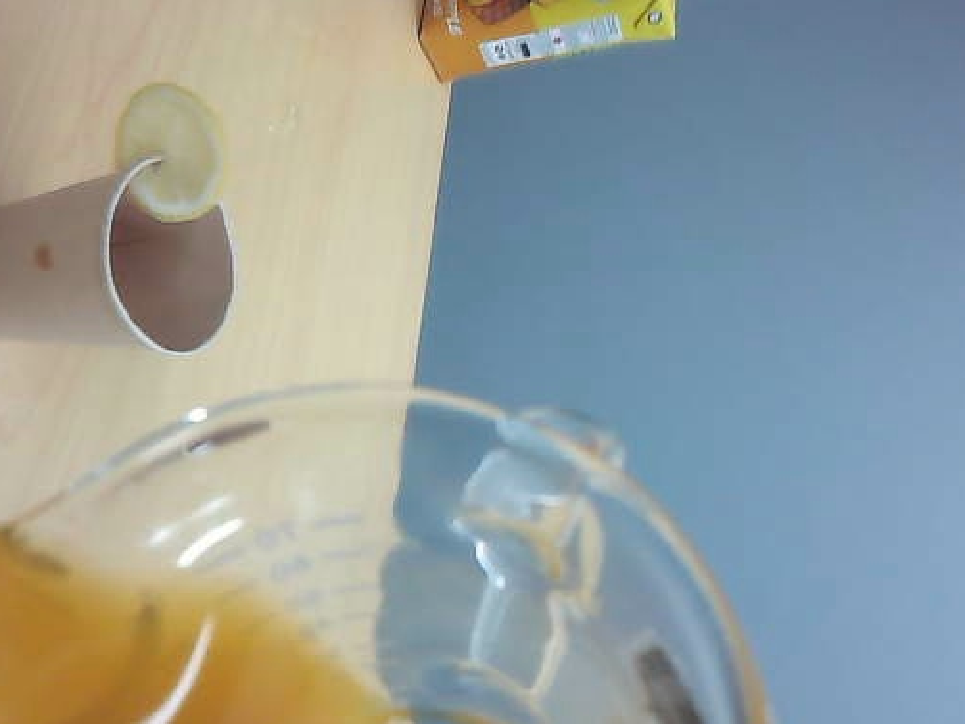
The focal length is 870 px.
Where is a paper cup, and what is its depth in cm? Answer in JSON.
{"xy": [60, 265], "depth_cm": 31.0}
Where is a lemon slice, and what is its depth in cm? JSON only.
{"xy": [167, 125], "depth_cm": 32.7}
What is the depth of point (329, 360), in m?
0.63
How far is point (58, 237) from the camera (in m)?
0.31
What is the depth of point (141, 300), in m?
0.37
